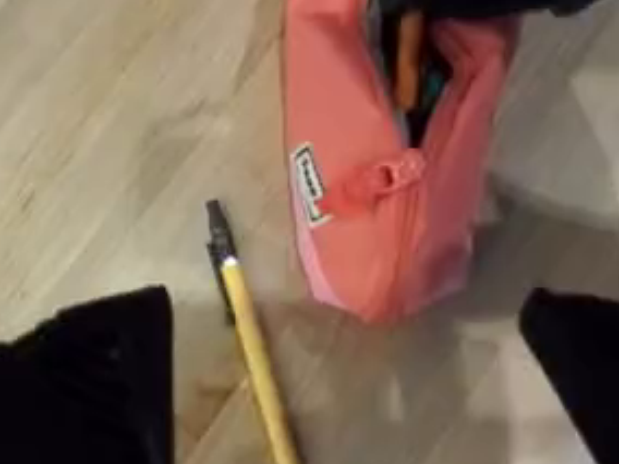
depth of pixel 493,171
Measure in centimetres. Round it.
43 cm
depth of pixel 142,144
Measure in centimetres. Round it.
41 cm
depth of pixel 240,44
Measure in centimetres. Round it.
43 cm
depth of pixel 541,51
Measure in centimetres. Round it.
44 cm
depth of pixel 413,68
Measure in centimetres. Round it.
36 cm
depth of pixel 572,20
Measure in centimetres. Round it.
45 cm
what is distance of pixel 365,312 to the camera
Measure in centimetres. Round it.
37 cm
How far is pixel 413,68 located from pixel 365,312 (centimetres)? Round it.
11 cm
